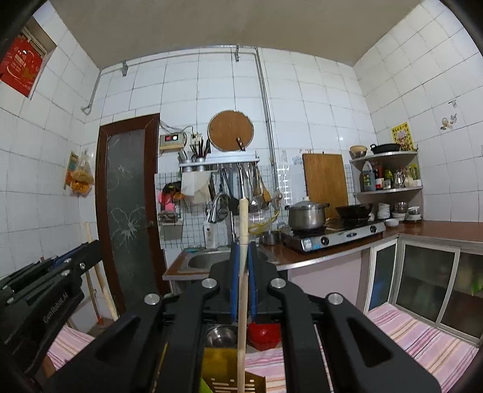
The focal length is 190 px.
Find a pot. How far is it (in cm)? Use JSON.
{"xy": [305, 214], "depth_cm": 107.3}
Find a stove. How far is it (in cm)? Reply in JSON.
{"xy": [336, 232], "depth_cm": 102.3}
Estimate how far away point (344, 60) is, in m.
1.62
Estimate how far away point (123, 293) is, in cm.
129.8
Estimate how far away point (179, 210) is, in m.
1.36
